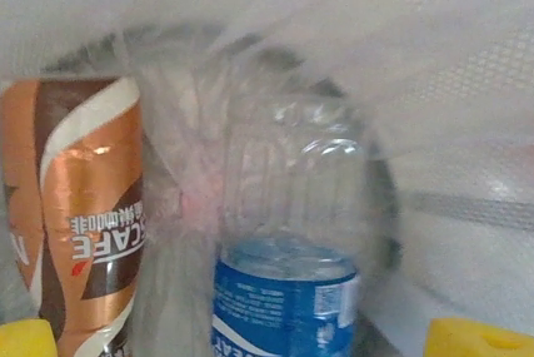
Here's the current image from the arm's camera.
If this photo were rotated 180 degrees, would the bottle at pixel (71, 132) end up left of centre?

No.

Seen from the camera, would moving rightward make the gripper's sideways miss of the bottle at pixel (71, 132) worse?

Yes.

